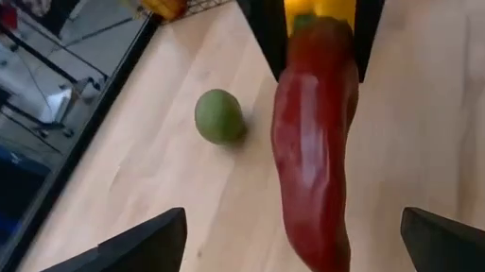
Operator: Looking at the front of a transparency of this image, is the long red pepper at <317, 90> on the right or left of the green round fruit at <218, 116>?
Robot: Right
Operator: From the camera's view, which way should the green round fruit at <218, 116> be slid if it is meant to get closer to the long red pepper at <317, 90> sideways: right or left?
Robot: Right
Operator: Is it false that the green round fruit at <218, 116> is closer to the camera than the long red pepper at <317, 90>?
Robot: Yes
